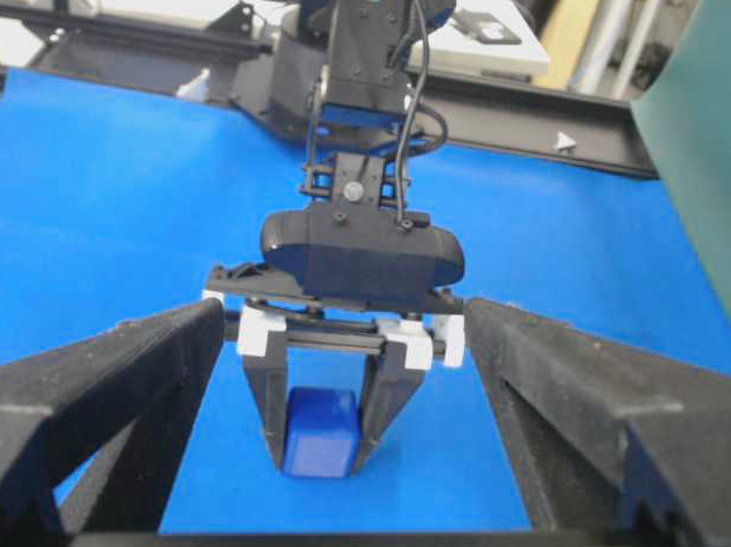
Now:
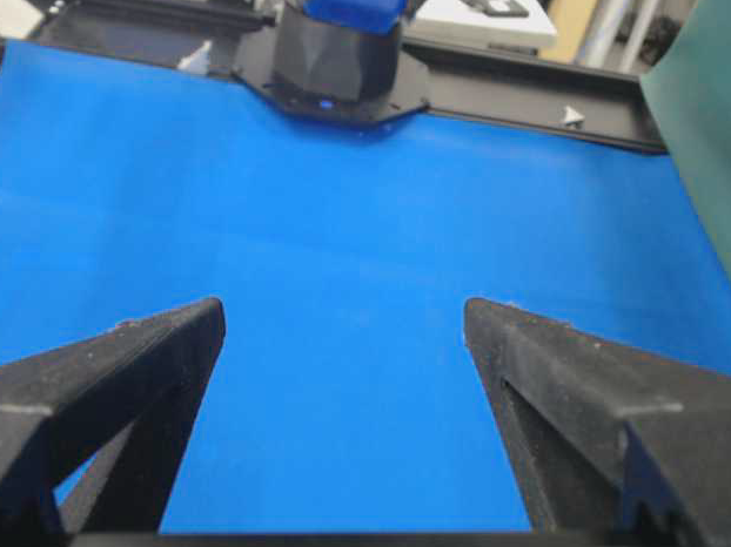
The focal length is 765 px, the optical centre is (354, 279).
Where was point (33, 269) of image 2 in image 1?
[32, 293]
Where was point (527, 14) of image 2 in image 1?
[519, 42]
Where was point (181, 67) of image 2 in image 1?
[180, 95]
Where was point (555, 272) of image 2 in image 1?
[549, 295]
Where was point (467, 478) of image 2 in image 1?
[462, 499]
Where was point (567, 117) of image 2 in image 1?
[559, 143]
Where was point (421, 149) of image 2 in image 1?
[416, 174]
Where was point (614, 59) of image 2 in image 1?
[606, 85]
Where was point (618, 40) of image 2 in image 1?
[611, 66]
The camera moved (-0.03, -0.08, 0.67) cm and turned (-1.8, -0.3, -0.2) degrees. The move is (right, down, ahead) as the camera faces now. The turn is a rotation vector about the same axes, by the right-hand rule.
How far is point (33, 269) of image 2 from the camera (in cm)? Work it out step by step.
In image 1: (32, 293)
Lens distortion: small
With the camera's turn undone = (32, 293) rotated by (1.8, 0.3, 0.2) degrees = (37, 268)
Disparity in x = 37 - 33 = 4 px, too small to triangulate
Depth ≈ 54.5 cm
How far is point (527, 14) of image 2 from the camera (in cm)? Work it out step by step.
In image 1: (519, 42)
Lens distortion: small
With the camera's turn undone = (519, 42) rotated by (1.8, 0.3, 0.2) degrees = (526, 16)
Disparity in y = 16 - 14 = 2 px, too small to triangulate
Depth ≈ 133.7 cm
